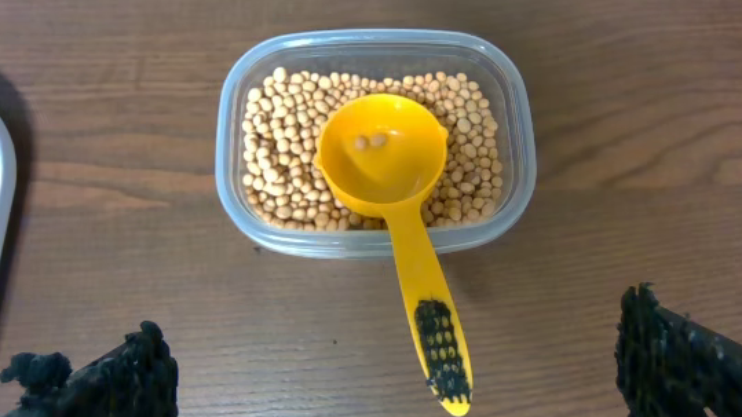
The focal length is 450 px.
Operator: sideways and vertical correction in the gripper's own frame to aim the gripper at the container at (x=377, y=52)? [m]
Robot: You'd move 0.001 m left and 0.039 m up.
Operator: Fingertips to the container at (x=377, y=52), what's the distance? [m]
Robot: Close to 0.191 m.
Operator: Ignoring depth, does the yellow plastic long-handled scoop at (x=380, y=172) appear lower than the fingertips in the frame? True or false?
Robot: False.
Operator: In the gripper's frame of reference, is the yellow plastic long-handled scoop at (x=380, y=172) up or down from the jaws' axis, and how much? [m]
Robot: The gripper should go 0.023 m down.
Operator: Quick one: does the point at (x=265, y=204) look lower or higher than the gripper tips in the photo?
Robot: The point at (x=265, y=204) is higher in the photo.
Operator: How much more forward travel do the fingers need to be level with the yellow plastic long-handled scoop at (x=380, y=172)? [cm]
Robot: About 16.1 cm along the axis.
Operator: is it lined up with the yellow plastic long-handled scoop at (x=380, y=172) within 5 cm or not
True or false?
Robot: True
